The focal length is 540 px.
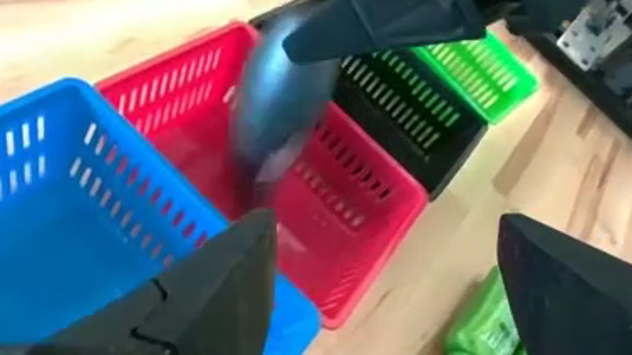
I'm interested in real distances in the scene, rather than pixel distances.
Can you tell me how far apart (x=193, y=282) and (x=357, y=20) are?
163 millimetres

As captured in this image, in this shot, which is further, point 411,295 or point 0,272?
point 411,295

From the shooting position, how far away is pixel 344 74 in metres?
0.425

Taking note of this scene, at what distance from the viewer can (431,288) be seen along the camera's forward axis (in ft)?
1.148

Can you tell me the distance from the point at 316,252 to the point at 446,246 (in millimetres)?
107

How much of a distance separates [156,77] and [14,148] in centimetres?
7.5

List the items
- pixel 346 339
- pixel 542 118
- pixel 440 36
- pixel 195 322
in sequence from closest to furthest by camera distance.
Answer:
pixel 195 322, pixel 440 36, pixel 346 339, pixel 542 118

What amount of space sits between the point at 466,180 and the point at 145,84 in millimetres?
262

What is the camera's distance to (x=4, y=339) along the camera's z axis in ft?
0.747

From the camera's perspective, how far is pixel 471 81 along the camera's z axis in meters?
0.494

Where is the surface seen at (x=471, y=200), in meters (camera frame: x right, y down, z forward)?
(0.121, 0.017, 0.418)

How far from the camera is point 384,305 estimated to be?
1.068ft

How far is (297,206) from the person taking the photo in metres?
0.335

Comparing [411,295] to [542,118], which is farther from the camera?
[542,118]

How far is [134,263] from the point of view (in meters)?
0.268

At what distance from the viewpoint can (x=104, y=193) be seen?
0.867 ft

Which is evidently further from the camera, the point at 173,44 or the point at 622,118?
the point at 622,118

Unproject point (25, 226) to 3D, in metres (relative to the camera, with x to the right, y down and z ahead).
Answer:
(-0.132, 0.022, 0.255)

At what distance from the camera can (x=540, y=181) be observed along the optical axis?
47.7 centimetres

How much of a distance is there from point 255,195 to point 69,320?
0.114 metres

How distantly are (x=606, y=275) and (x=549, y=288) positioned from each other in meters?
0.011

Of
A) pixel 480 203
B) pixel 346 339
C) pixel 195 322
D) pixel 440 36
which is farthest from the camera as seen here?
pixel 480 203

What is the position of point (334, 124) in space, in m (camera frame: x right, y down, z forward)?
(0.011, -0.031, 0.319)
